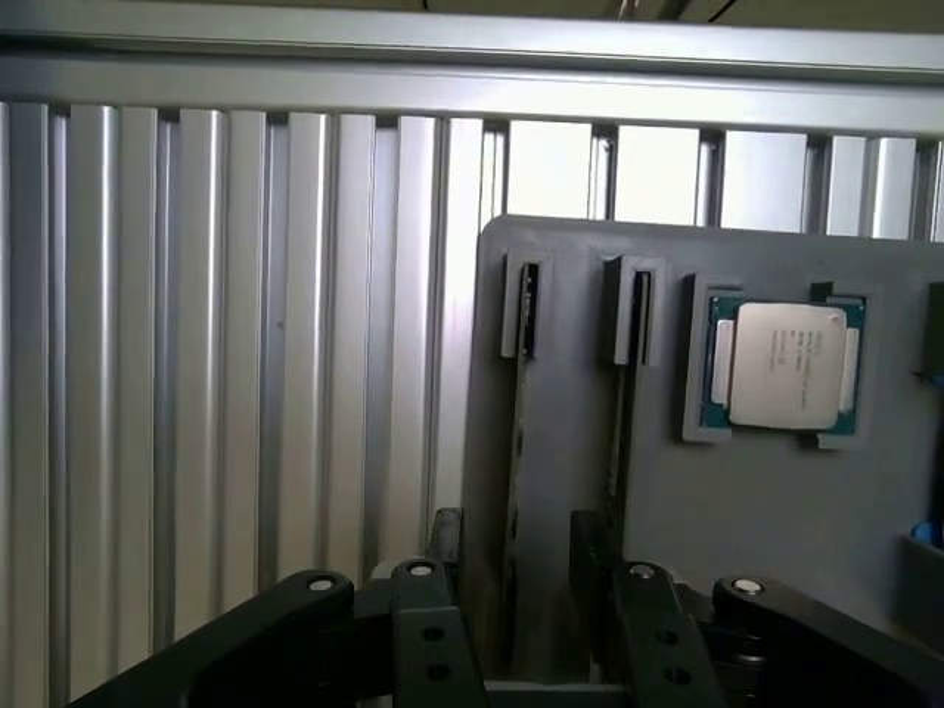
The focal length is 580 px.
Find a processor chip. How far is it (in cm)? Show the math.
Position in the image: (788, 365)
Edge pixels: (786, 429), (796, 304)
Size in pixels = sqrt((796 - 786)^2 + (429 - 304)^2) = 125 px
Physical size: about 4.2 cm
Depth = focal length * physical size / size in pixels = 580 * 4.2 / 125 = 19.5 cm
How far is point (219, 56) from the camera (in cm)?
21.2
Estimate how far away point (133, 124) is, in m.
0.212
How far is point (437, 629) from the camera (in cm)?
8.6
